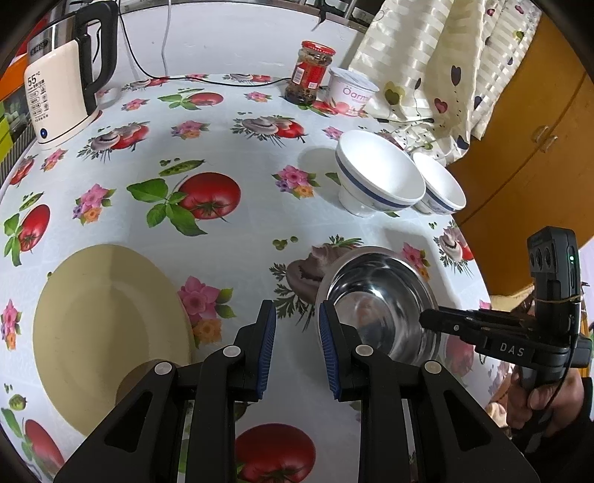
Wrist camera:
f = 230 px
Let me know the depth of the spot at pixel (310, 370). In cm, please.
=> about 16.7 centimetres
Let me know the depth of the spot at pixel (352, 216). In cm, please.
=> about 26.4 centimetres
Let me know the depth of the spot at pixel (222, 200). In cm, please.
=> about 22.3 centimetres
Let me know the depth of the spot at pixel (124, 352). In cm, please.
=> about 11.9 centimetres
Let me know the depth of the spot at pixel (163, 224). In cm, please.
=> about 19.1 centimetres
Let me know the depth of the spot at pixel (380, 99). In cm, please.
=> about 53.1 centimetres
